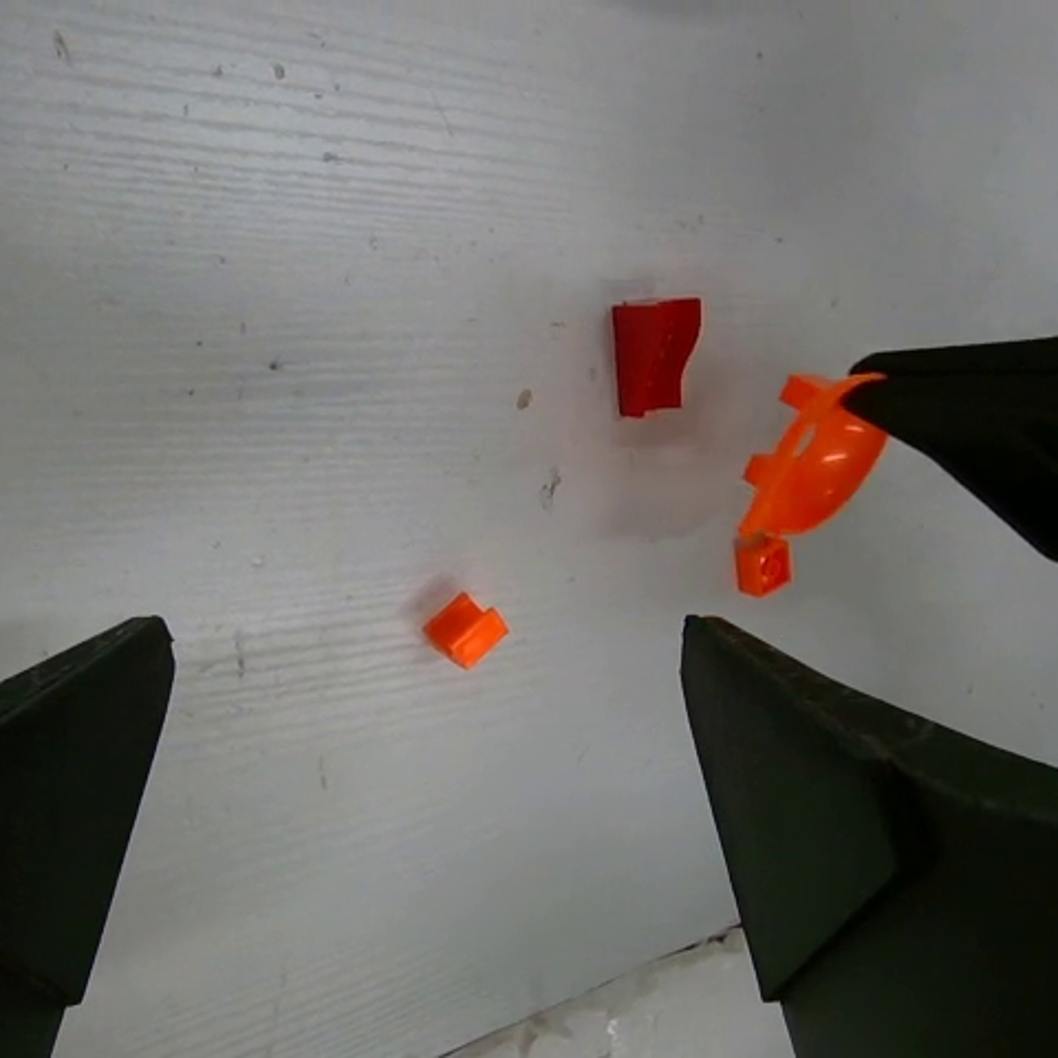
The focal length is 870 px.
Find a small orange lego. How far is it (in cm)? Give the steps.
Location: (463, 629)
Edge pixels: (442, 651), (487, 609)
Apparent span = √((487 − 442)² + (651 − 609)²) = 62 px
True span ≈ 1.6 cm
Depth = focal length × true span ÷ apparent span = 870 × 1.6 ÷ 62 = 22.5 cm
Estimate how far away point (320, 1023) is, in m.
0.246
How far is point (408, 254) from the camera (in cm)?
21.0
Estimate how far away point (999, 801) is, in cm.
6.7
